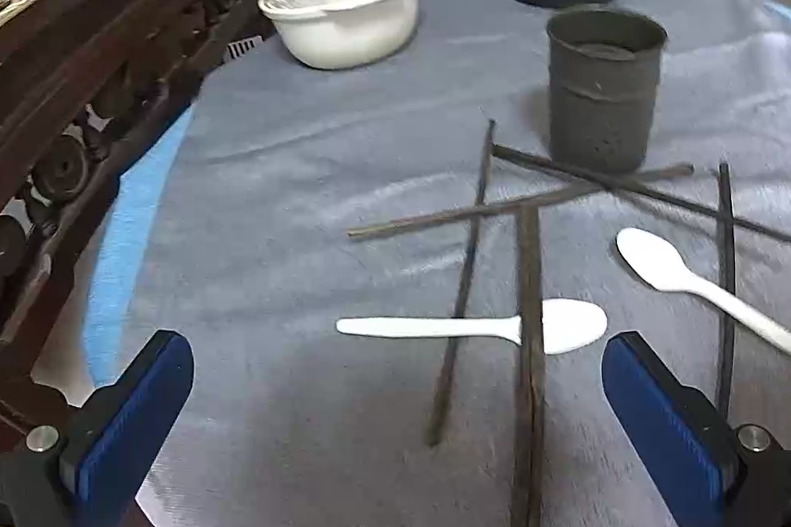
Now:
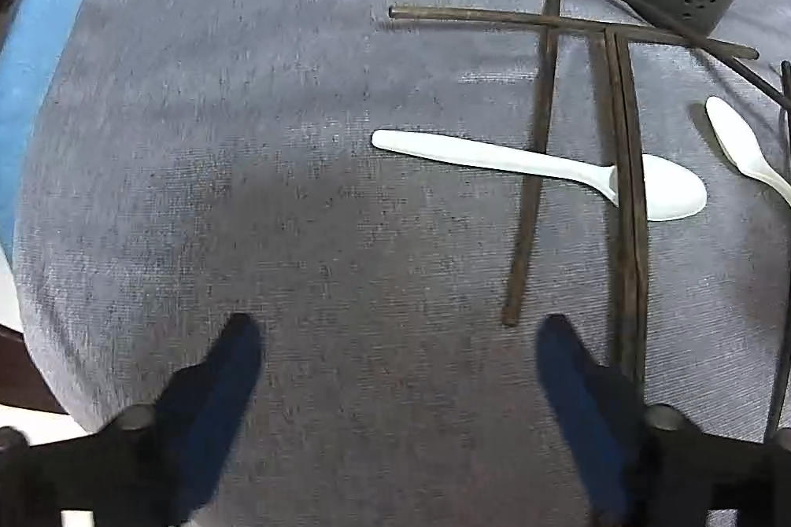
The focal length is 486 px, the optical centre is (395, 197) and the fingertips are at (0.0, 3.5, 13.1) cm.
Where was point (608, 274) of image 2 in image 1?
[514, 398]
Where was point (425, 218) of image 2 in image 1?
[375, 375]
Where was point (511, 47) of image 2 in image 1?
[446, 238]
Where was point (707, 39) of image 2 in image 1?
[629, 176]
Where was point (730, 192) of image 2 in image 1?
[649, 308]
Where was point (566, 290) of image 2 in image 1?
[478, 415]
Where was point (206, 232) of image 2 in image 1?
[235, 398]
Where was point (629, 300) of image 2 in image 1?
[523, 415]
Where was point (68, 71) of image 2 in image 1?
[142, 291]
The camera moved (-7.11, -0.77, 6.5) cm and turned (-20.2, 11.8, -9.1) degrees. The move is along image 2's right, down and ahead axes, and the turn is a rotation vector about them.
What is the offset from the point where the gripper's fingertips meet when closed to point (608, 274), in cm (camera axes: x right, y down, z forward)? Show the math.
Match in image 1: (514, 398)
Lens distortion: large, but it mostly cancels out here
With the camera's turn undone = (514, 398) rotated by (20.2, -11.8, 9.1) degrees = (389, 221)
Shift in x = 389 − 608 = -219 px
Pixels from centre = 389 − 395 = -6 px
Depth = (focal length × move right − pixels from centre × move ahead) ÷ shift = (486 × (-7.11) − (-6) × 6.5) ÷ (-219) = (-3455.46 − (-39)) ÷ (-219) = -3416.46 ÷ (-219) = 15.6 cm
Right of the camera ≈ 7.4 cm
Down from the camera ≈ 2.7 cm
Offset = (right, down, depth) − fingertips = (7.4, 2.7, 15.6) − (0.0, 3.5, 13.1) = (7.4, -0.8, 2.5) cm
Between the fingers? no
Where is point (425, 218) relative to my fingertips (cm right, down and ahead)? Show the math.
Match in image 1: (375, 375)
Lens distortion: small
With the camera's turn undone = (375, 375) rotated by (20.2, -11.8, 9.1) degrees = (262, 186)
Shift in x = 262 − 425 = -163 px
Pixels from centre = 262 − 395 = -133 px
Depth = (focal length × move right − pixels from centre × move ahead) ÷ shift = (486 × (-7.11) − (-133) × 6.5) ÷ (-163) = (-3455.46 − (-864.5)) ÷ (-163) = -2590.96 ÷ (-163) = 15.9 cm
Right of the camera = (x − centre x) × depth ÷ focal length = (425 − 395) × 15.9 ÷ 486 = 1.0 cm
Down from the camera = (y − centre y) × depth ÷ focal length = (218 − 197) × 15.9 ÷ 486 = 0.7 cm
Offset = (right, down, depth) − fingertips = (1.0, 0.7, 15.9) − (0.0, 3.5, 13.1) = (1.0, -2.8, 2.8) cm
Between the fingers? no
